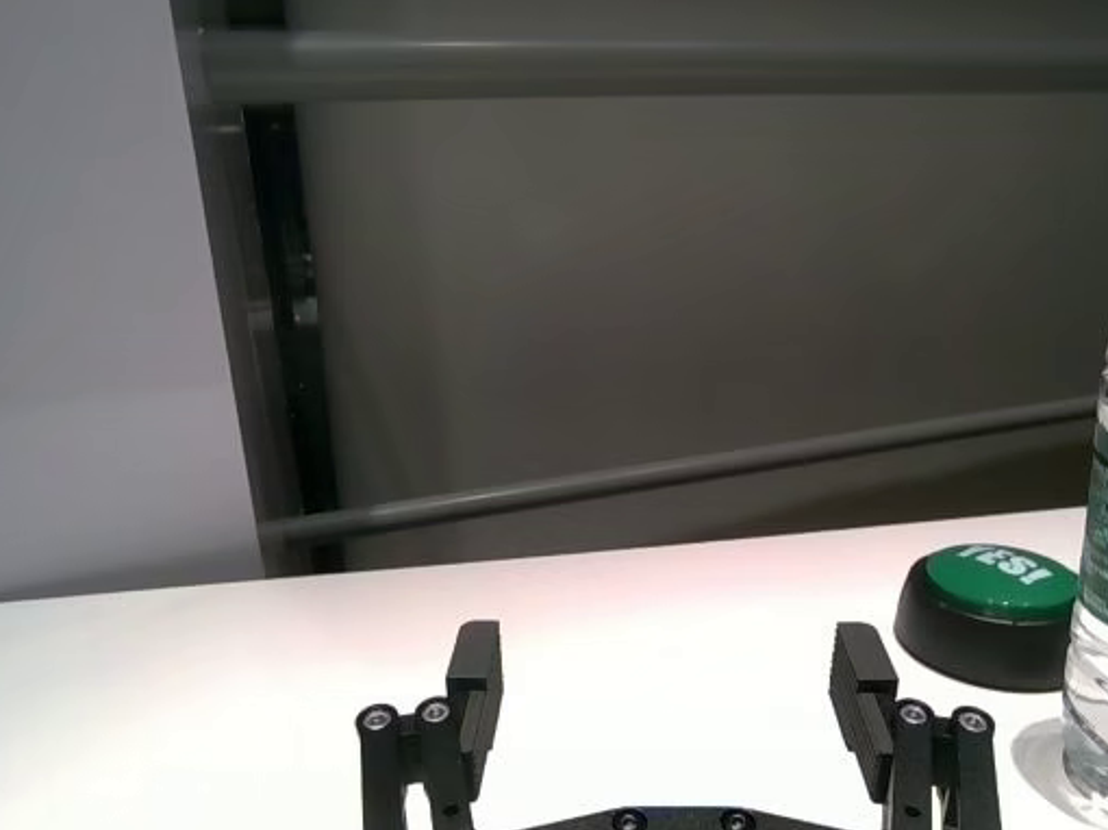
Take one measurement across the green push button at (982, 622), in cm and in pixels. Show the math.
True size ≈ 6.3 cm
Edge pixels: (973, 682), (995, 545)
Size in the image = √((995 - 973)² + (682 - 545)²) = 139 px
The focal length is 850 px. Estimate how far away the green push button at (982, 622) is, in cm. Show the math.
Distance = focal length × true size / size in the image = 850 × 6.3 / 139 = 38.5 cm
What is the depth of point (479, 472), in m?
0.96
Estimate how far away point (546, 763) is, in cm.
33.4
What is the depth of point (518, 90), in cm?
64.1
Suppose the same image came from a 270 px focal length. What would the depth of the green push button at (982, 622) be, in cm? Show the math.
Distance = focal length × true size / size in the image = 270 × 6.3 / 139 = 12.2 cm
